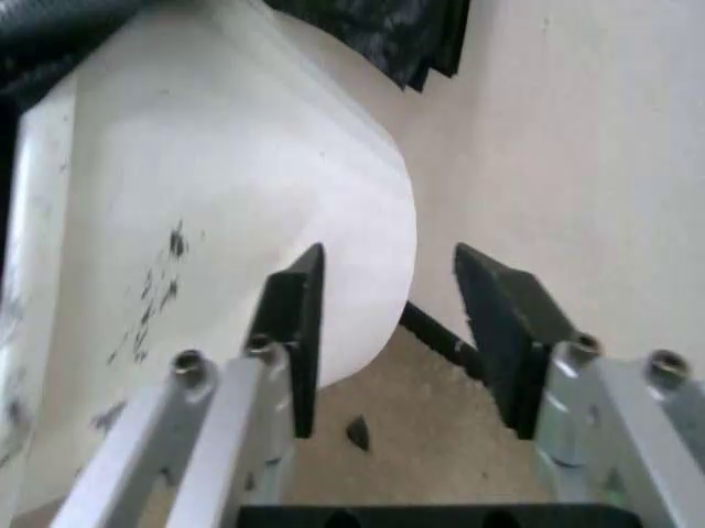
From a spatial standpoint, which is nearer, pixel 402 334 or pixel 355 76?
pixel 355 76

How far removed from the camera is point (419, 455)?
1.872 feet

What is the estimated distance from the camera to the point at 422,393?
0.62 meters

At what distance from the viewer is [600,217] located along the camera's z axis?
1.192 ft

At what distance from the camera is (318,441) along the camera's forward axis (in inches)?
22.97

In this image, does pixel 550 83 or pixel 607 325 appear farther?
pixel 607 325

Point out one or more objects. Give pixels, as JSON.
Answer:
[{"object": "bin", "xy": [209, 275]}]

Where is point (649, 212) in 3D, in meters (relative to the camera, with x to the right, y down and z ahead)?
(0.285, -0.038, 0.332)

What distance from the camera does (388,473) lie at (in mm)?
559

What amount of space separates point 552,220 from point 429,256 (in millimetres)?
194

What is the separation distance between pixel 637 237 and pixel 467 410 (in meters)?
0.33

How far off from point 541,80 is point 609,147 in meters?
0.08

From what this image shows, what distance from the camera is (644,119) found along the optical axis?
0.30m

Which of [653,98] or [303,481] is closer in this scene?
[653,98]

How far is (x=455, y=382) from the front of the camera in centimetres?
62.5

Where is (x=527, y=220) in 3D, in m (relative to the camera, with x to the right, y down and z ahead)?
(0.212, -0.041, 0.420)

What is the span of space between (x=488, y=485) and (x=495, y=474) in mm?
17

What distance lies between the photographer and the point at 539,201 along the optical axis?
399 millimetres
